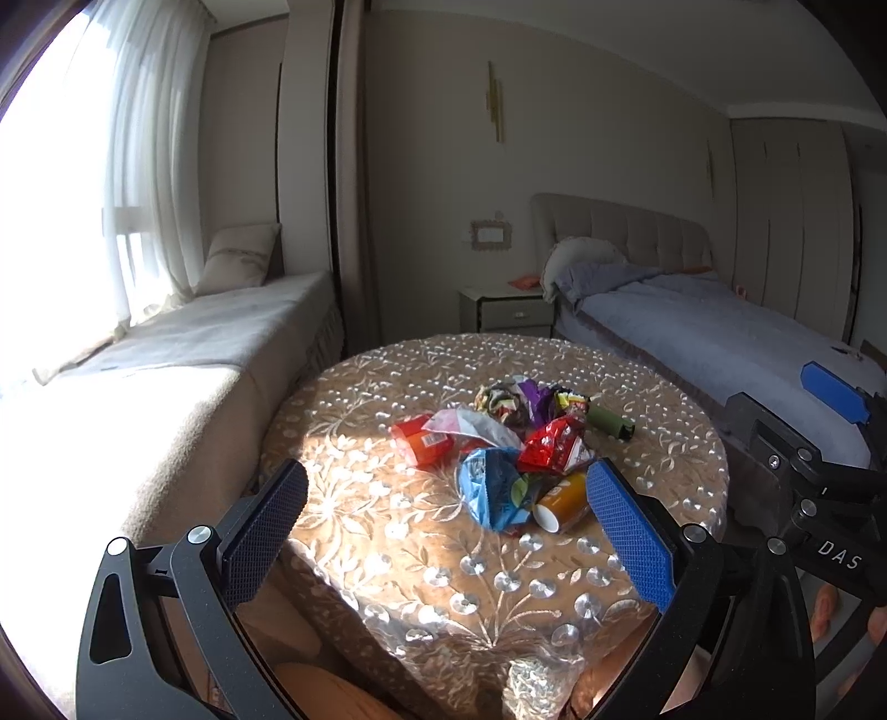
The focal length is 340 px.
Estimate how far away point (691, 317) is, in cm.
124.0
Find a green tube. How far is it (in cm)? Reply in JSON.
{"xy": [610, 422], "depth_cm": 46.1}
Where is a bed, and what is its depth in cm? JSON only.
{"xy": [720, 332], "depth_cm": 105.3}
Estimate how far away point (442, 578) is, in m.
0.270
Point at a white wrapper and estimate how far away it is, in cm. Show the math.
Pixel: (471, 423)
Endpoints: (431, 416), (516, 435)
Size in the image = sqrt((516 - 431)**2 + (435 - 416)**2) = 87 px
True size ~ 11.0 cm
Distance from the camera = focal length * true size / size in the image = 340 * 11.0 / 87 = 43.0 cm
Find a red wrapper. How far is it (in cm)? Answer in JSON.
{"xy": [557, 446], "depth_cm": 32.8}
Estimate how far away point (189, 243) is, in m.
1.219
